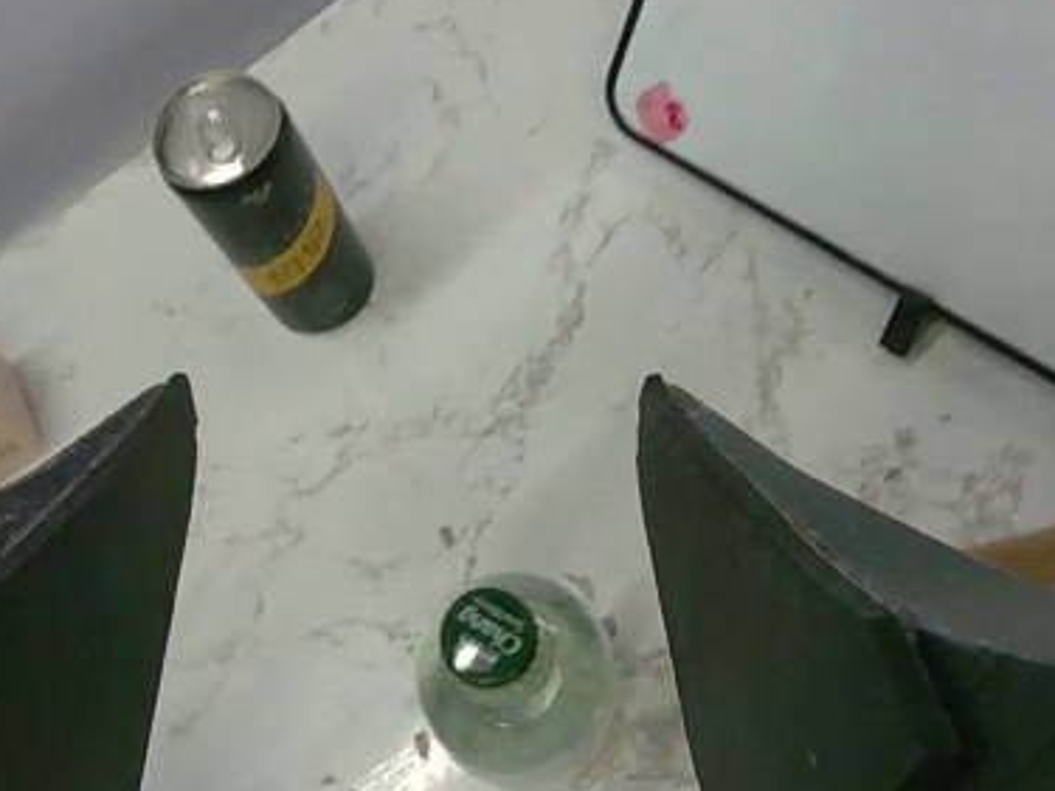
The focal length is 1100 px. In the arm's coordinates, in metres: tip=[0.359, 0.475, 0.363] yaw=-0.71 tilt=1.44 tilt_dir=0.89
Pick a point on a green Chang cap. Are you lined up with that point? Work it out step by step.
Green Chang cap: pixel (485, 631)
Going straight down, the gripper lands at: (543, 695)
Error right in the image ≈ -0.013 m
Error up in the image ≈ 0.012 m
Image right, in the arm's axes = (cos(yaw), sin(yaw)) = (cos(-0.71), sin(-0.71)) = (0.758, -0.652)
Image up, in the arm's axes = (-sin(yaw), cos(yaw)) = (0.652, 0.758)
Move = error right × image right + error up × image up = -0.013 × (0.758, -0.652) + 0.012 × (0.652, 0.758) = (-0.002, 0.018) m
Goal = tip + move = (0.359, 0.475) + (-0.002, 0.018) = (0.357, 0.493) m
Length of the move = √((-0.002)² + 0.018²) = 0.018 m
Lined up (within 0.02 m)? 0.018 < 0.02, so yes
